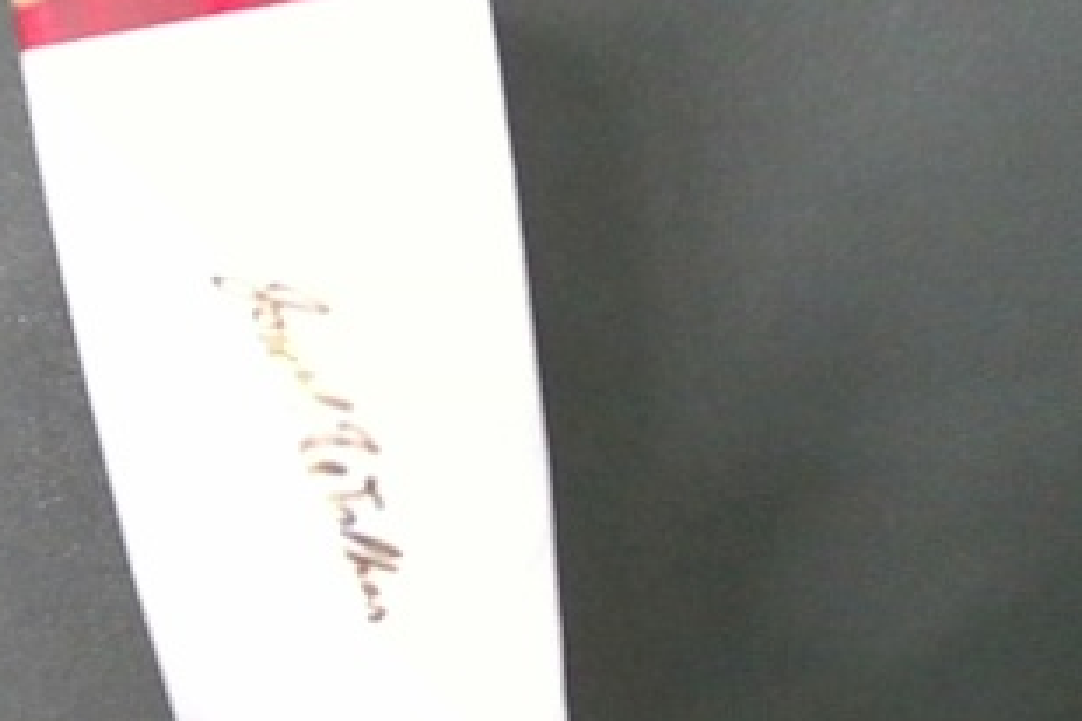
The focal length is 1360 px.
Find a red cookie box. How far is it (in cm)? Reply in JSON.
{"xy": [327, 516], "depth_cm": 10.9}
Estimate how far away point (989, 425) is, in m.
0.190
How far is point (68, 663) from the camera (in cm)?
20.3
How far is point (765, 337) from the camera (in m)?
0.191
